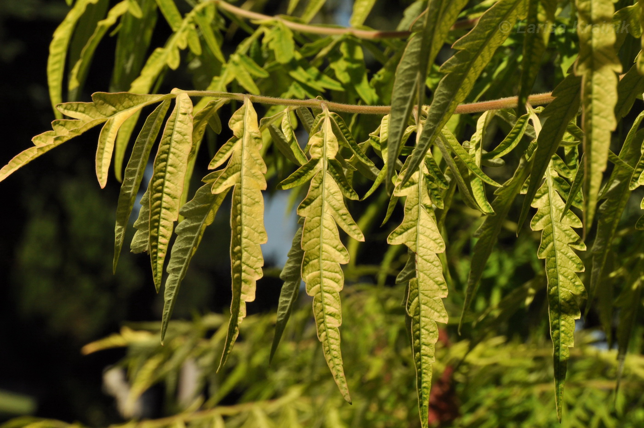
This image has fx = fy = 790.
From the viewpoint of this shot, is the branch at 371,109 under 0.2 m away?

No.

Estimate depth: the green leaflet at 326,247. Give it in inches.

Around 10.6 in.

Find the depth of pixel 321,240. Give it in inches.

Around 10.6 in.

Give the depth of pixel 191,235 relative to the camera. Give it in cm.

Around 27.8 cm.

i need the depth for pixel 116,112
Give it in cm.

Around 28.8 cm.

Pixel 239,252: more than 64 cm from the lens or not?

No.

